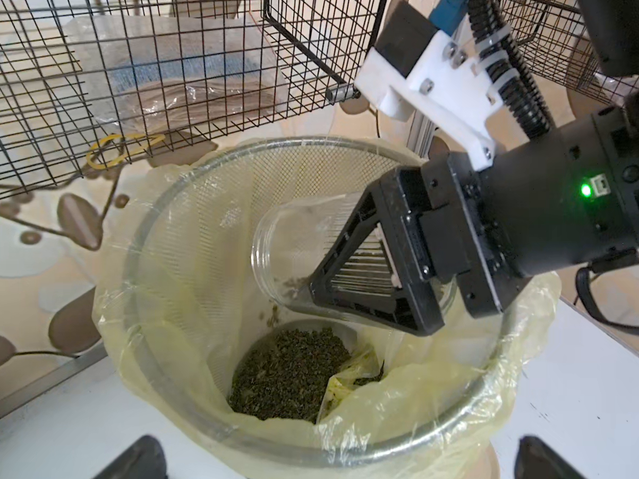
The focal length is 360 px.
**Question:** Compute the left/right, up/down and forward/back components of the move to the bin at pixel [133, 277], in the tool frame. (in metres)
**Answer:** Move 0.127 metres to the left, 0.022 metres down and 0.126 metres forward.

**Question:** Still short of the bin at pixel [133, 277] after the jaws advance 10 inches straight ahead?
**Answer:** nope

